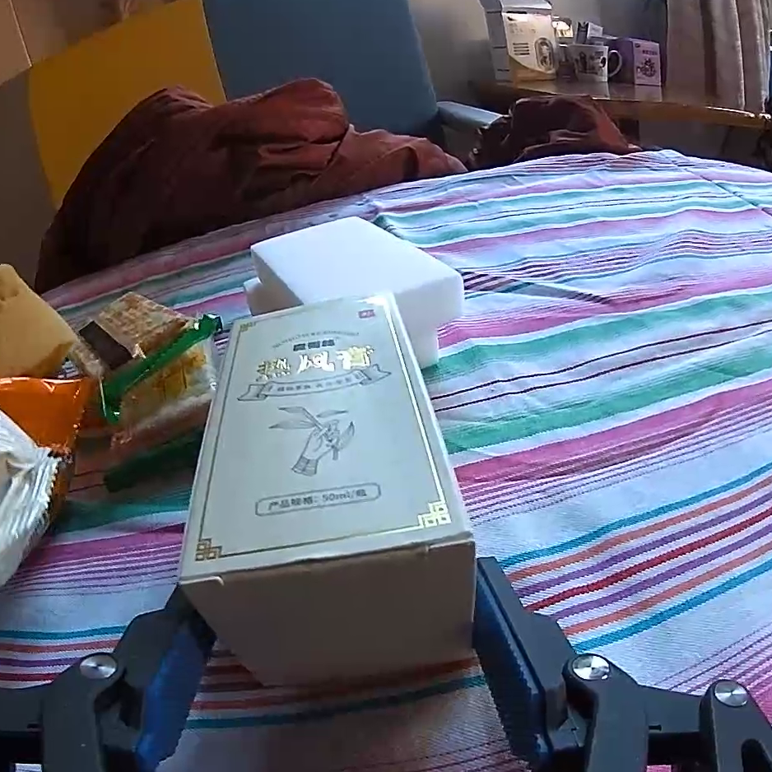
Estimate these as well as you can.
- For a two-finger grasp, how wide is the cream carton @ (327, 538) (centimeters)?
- 4.8 cm.
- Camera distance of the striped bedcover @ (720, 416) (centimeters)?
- 14.1 cm.
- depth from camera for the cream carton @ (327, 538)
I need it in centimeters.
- 8.1 cm.
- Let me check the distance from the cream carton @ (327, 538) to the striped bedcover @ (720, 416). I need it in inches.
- 5.9 in.
